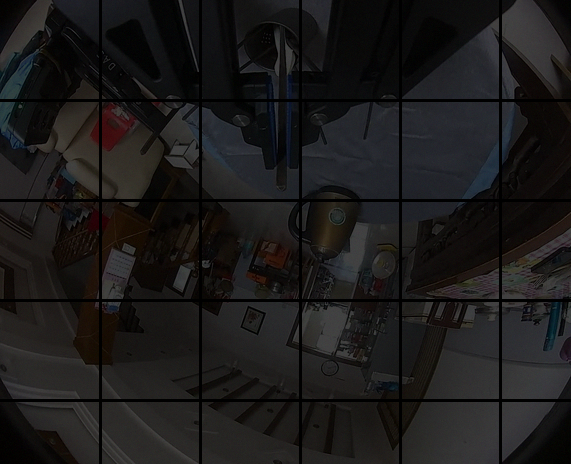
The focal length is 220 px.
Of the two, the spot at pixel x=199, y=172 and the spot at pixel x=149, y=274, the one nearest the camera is the spot at pixel x=199, y=172.
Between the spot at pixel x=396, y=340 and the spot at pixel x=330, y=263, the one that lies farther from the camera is the spot at pixel x=330, y=263.
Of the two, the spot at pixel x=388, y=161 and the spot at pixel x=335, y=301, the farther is the spot at pixel x=335, y=301.
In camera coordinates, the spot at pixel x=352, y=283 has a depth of 4.66 m.
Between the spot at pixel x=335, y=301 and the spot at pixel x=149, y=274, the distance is 4.64 m.
